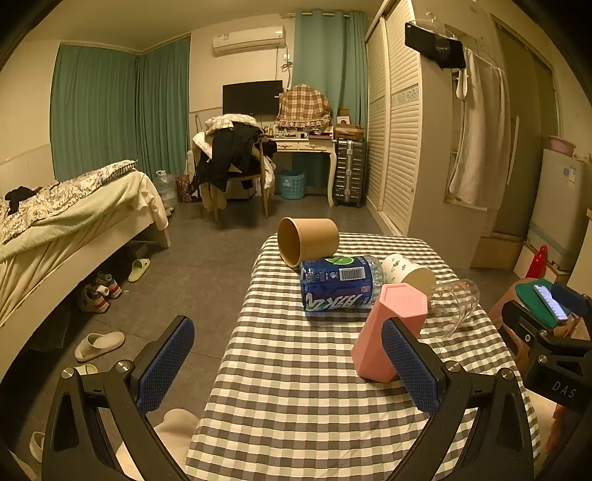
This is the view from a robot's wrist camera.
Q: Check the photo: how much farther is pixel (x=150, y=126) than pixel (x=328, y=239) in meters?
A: 2.23 m
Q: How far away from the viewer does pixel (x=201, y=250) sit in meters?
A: 1.54 m
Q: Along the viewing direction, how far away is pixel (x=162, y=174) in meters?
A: 2.30 m
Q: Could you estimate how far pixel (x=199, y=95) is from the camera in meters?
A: 2.35 m
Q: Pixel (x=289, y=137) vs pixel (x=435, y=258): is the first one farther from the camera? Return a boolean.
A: True
